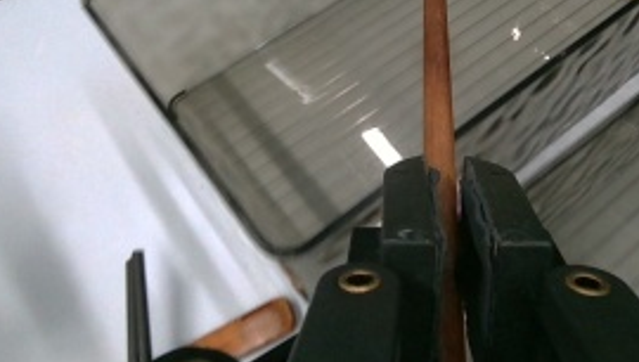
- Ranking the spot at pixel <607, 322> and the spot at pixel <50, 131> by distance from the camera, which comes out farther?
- The spot at pixel <50, 131>
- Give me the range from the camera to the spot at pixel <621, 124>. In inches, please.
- ~6.3in
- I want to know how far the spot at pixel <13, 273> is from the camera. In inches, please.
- ~9.9in
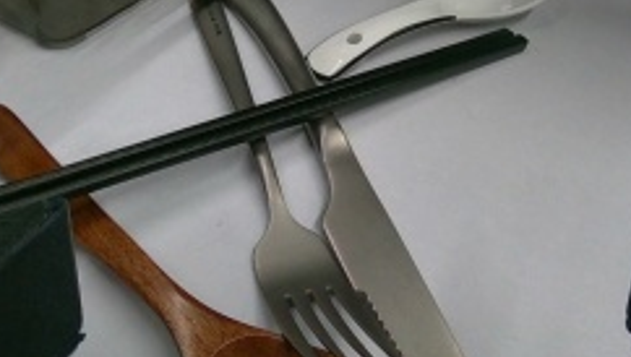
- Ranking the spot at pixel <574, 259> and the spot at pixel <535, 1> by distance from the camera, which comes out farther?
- The spot at pixel <535, 1>
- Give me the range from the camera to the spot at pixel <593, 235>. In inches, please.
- ~7.1in
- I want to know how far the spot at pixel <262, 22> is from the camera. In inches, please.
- ~9.1in
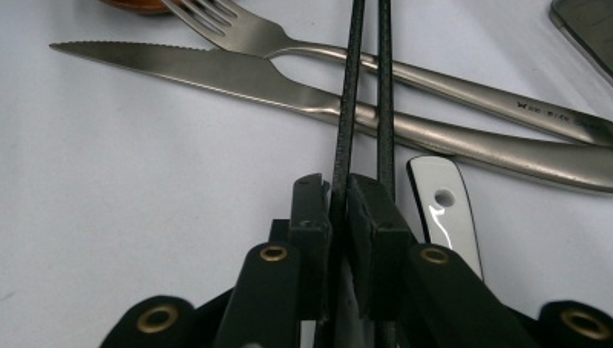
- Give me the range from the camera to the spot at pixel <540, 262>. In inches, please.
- ~4.2in
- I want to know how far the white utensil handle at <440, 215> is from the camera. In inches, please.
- ~4.0in
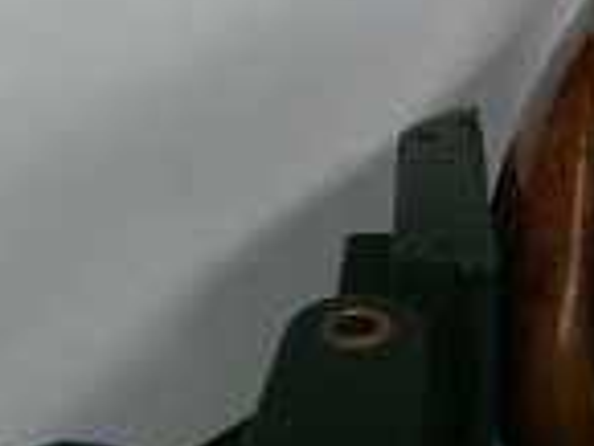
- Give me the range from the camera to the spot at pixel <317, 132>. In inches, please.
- ~5.1in
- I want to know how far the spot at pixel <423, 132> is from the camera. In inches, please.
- ~4.0in
